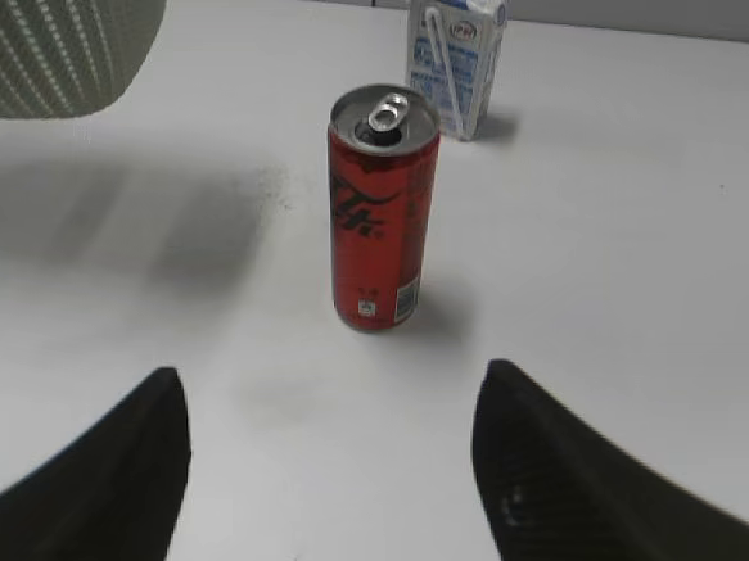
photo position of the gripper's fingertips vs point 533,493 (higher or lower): Higher
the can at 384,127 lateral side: Right
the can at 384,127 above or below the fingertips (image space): Above
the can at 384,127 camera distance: 11.7 in
